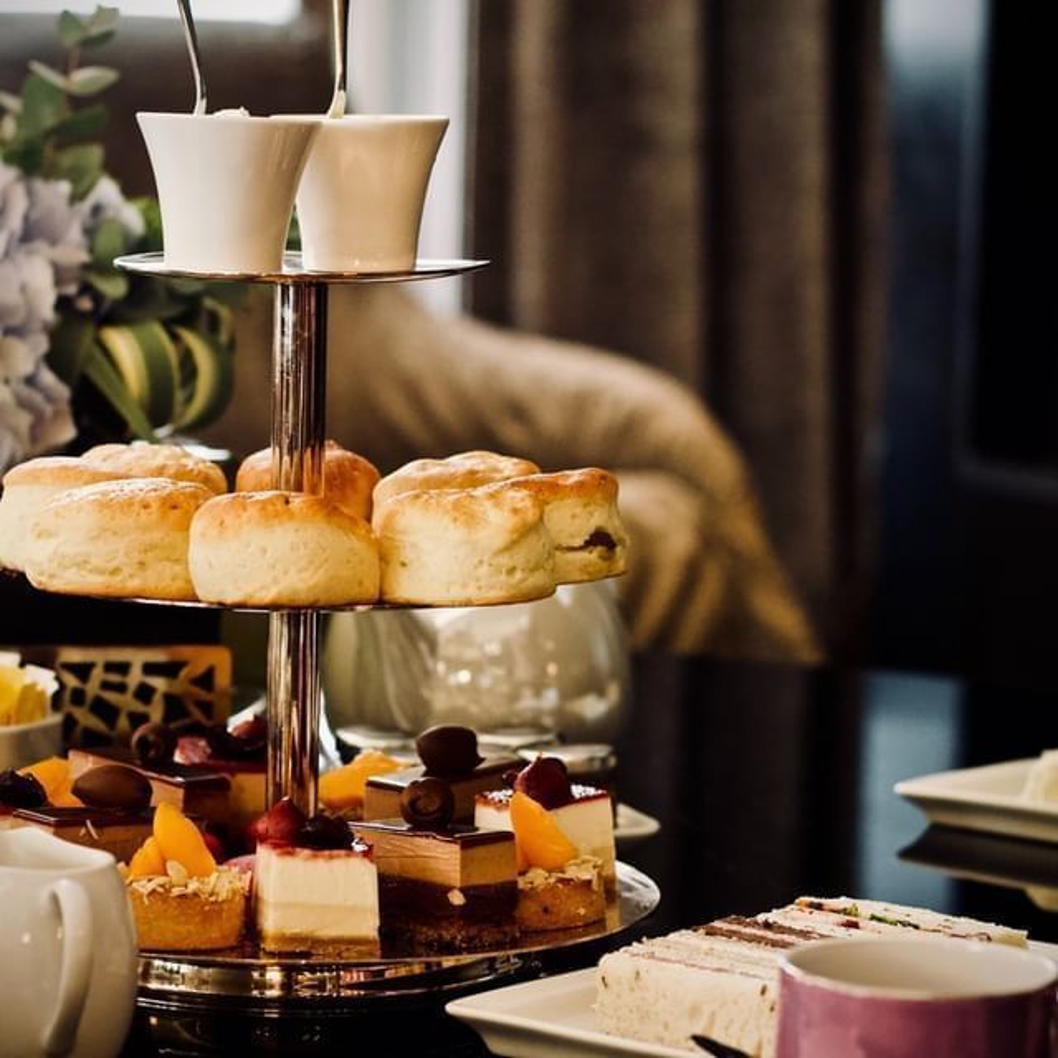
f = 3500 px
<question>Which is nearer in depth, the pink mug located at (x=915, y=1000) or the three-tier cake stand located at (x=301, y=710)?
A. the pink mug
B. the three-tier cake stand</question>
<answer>A. the pink mug</answer>
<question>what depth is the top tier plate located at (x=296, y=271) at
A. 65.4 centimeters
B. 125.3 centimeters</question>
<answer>B. 125.3 centimeters</answer>
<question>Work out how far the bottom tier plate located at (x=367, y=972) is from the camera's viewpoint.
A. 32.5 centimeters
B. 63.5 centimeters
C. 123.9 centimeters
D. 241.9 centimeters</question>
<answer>C. 123.9 centimeters</answer>
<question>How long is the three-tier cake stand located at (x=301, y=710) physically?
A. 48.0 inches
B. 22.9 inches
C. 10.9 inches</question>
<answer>C. 10.9 inches</answer>
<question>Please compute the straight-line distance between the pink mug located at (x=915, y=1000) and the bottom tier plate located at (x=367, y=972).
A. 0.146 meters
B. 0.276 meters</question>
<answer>B. 0.276 meters</answer>
